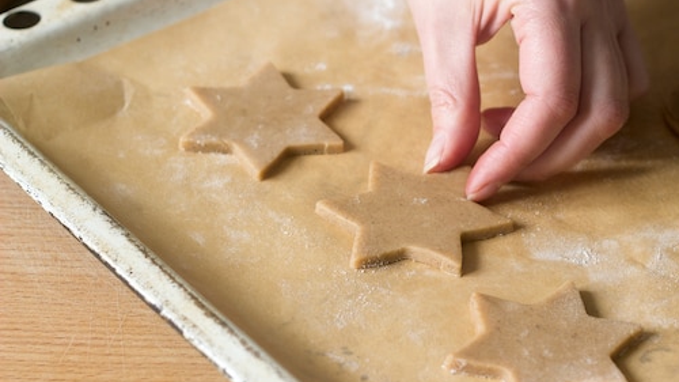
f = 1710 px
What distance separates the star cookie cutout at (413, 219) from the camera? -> The depth is 63.0 cm.
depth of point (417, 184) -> 64.6 cm, roughly.
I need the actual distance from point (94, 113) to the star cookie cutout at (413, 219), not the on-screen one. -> My estimate is 14.0 cm.
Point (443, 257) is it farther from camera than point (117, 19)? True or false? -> false
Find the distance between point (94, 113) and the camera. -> Depth: 67.5 cm.
